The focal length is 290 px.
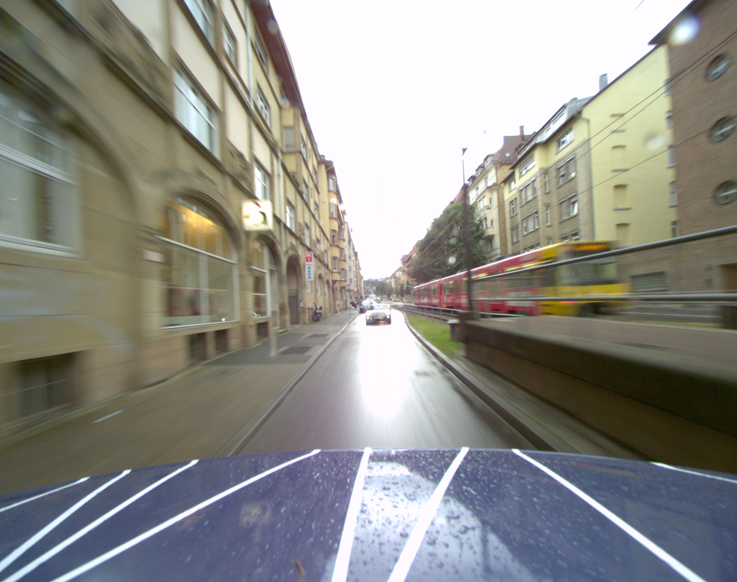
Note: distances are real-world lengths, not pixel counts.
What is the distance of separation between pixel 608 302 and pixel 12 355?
1423 centimetres

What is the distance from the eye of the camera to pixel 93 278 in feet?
14.8

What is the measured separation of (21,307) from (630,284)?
1453 centimetres

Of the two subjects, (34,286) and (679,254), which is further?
(679,254)

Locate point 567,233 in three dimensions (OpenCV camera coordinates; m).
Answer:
(18.69, -5.31, 27.35)

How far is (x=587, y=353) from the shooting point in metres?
3.44

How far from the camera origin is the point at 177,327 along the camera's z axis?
772cm

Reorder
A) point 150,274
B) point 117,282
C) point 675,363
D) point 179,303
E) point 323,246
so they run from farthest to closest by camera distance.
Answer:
point 323,246 > point 179,303 > point 150,274 > point 117,282 > point 675,363

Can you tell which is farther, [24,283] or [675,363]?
[24,283]

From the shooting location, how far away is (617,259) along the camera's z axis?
10.4 metres

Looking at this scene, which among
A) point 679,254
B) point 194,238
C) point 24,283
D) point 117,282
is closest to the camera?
point 24,283

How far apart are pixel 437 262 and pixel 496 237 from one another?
9165 mm

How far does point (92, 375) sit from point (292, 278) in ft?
47.4

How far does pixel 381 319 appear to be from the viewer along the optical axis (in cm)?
2008

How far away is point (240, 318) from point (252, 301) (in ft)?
2.56

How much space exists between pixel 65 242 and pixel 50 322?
121 centimetres

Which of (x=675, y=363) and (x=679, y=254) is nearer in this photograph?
(x=675, y=363)

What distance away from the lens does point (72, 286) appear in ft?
13.6

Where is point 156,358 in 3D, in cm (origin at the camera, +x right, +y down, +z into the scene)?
(-401, 128, 538)

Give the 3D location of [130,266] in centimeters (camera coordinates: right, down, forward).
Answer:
(-420, -42, 510)

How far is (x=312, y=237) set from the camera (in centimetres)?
2228

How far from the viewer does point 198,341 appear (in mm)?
7312

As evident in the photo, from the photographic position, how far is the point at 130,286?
5.09 meters
